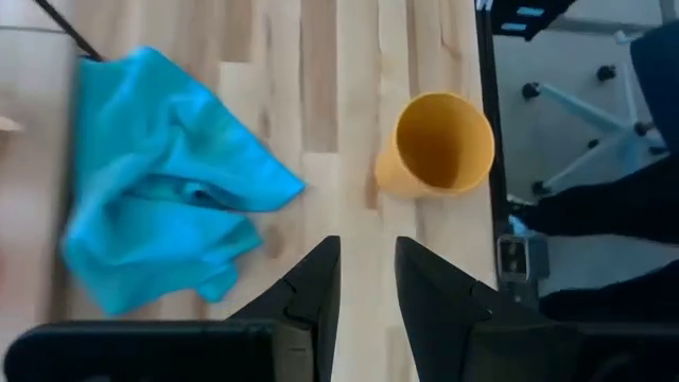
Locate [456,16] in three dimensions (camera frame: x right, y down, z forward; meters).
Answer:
(0.152, -0.234, 0.450)

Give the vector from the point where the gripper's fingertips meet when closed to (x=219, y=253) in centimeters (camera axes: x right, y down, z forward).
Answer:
(-13.1, 3.9, 22.7)

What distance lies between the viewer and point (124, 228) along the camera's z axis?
31.4cm

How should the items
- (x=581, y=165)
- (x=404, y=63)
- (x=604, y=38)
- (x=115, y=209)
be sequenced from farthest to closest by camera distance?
1. (x=604, y=38)
2. (x=581, y=165)
3. (x=404, y=63)
4. (x=115, y=209)

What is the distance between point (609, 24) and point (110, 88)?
1.90m

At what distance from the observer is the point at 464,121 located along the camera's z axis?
30.2 centimetres

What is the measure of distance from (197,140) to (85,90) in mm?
116

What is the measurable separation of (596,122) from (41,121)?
1.58 m

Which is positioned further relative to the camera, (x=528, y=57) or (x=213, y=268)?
(x=528, y=57)

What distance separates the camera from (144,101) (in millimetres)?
342

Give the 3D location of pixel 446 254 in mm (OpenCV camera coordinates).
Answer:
(120, 69, 396)

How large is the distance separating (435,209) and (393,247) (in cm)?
6.9

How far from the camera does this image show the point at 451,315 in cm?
6.6

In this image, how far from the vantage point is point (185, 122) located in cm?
35.4

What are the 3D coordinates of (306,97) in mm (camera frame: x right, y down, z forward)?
(-41, -112, 398)

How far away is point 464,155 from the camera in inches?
12.39

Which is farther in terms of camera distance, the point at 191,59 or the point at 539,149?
the point at 539,149

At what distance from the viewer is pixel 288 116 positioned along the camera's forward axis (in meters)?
0.39

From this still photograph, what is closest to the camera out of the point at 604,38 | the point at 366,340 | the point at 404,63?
the point at 366,340

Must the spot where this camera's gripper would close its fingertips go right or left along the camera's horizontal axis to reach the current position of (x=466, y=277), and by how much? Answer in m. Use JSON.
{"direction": "right", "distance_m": 0.018}

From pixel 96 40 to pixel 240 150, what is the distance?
7.75 inches

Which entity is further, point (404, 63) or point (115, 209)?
point (404, 63)

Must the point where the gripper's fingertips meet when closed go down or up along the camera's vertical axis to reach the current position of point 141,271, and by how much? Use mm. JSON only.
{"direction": "down", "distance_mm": 54}

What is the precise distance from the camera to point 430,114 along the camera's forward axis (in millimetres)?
315

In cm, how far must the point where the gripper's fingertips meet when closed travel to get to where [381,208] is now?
28.5

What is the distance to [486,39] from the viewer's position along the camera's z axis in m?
0.44

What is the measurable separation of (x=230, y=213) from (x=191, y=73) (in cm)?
16.9
